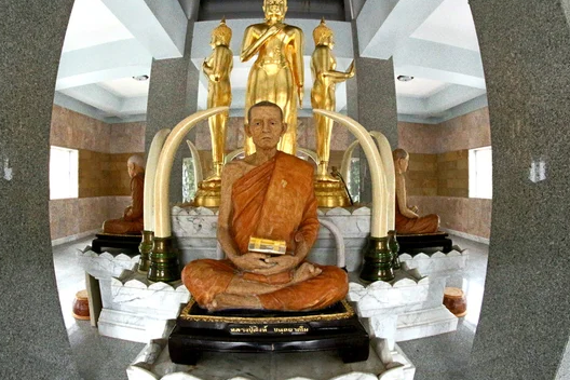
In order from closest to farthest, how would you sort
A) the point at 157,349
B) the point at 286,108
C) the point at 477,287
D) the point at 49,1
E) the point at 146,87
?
the point at 157,349 < the point at 49,1 < the point at 286,108 < the point at 477,287 < the point at 146,87

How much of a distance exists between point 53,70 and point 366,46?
4476 millimetres

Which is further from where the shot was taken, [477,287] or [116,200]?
[116,200]

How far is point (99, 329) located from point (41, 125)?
195 cm

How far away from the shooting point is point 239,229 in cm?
196

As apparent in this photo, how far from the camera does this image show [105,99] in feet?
28.2

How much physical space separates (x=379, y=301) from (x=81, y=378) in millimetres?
2011

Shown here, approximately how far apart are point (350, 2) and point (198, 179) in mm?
3926

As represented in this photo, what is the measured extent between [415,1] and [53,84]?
4199mm

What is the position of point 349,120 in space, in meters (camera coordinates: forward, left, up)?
(2.51, -0.49, 0.53)

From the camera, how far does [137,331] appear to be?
2.87 m

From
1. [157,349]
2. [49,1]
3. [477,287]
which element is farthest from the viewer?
[477,287]

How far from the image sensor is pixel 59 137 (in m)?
7.65

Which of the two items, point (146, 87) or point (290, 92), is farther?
point (146, 87)

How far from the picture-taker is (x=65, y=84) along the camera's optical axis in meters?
6.61

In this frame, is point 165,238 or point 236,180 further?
point 165,238

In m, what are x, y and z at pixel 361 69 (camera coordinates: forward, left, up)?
(5.55, -1.28, 2.03)

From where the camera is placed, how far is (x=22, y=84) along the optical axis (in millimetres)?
1822

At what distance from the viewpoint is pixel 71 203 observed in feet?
26.2

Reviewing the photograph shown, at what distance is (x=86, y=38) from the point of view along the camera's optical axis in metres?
5.73

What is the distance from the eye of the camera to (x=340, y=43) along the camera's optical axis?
5489 mm

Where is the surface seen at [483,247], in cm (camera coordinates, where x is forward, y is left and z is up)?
(778, -463, -135)

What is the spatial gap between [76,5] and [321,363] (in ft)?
18.3
